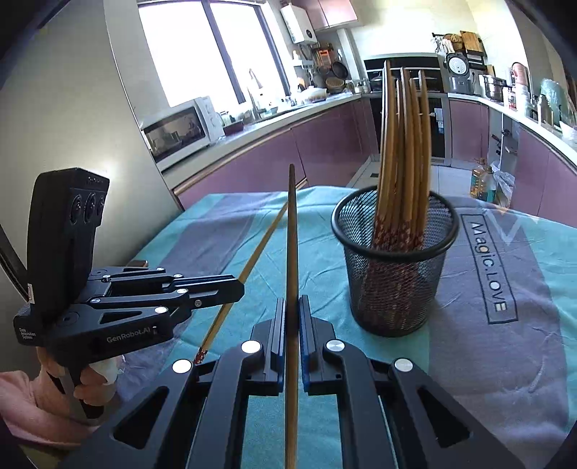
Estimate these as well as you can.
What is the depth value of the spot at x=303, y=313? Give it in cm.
10.3 centimetres

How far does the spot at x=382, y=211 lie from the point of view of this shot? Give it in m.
0.159 metres

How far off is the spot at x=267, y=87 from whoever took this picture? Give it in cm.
176.1 centimetres

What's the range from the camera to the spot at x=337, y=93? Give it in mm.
2080 millimetres

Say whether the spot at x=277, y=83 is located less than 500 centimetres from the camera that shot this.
Yes

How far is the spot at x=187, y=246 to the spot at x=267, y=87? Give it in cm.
212.0 centimetres

